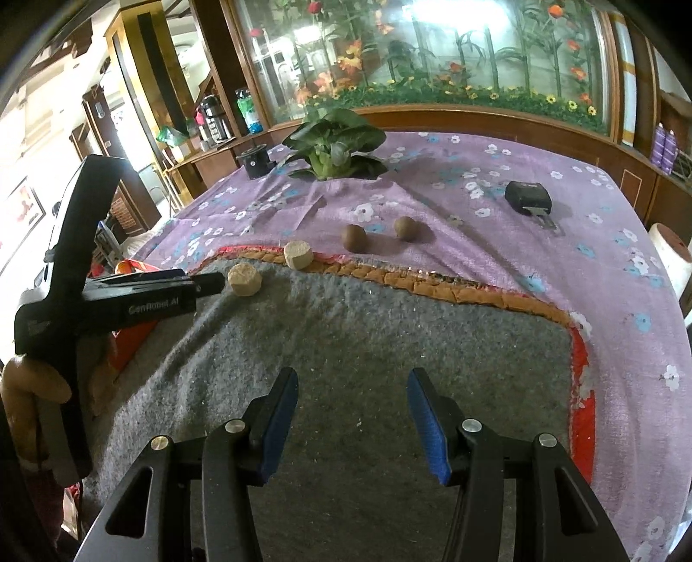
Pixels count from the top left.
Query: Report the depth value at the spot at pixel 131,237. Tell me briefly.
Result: Looks like 2913 mm.
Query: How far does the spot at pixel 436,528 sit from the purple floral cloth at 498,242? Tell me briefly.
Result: 234 mm or so.
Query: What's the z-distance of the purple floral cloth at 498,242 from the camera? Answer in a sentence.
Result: I'd estimate 219 mm.
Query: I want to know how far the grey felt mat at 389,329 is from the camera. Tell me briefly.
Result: Roughly 180 mm.
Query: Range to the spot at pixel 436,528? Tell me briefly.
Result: Close to 94 mm.
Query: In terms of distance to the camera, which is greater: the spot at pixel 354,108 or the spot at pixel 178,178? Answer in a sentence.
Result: That's the spot at pixel 178,178.
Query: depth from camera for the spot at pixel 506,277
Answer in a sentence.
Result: It's 182 mm away.
